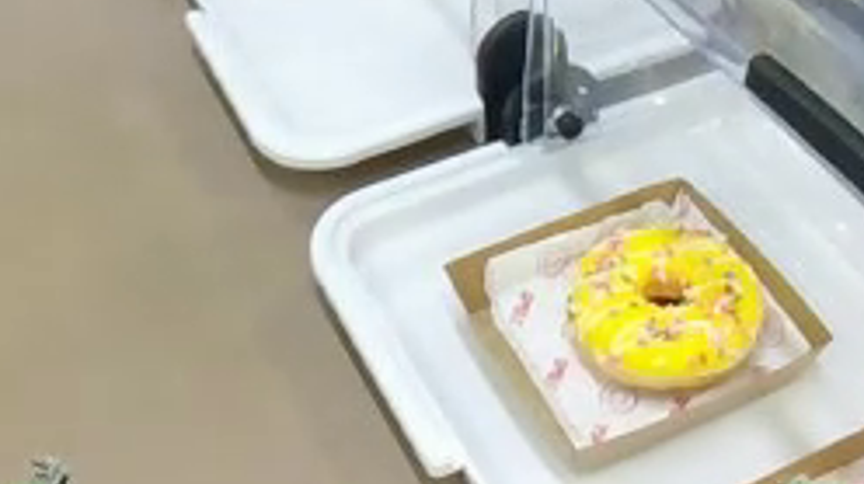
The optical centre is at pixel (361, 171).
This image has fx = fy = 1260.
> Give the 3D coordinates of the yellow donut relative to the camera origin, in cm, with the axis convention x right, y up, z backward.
14.9, -6.5, -60.4
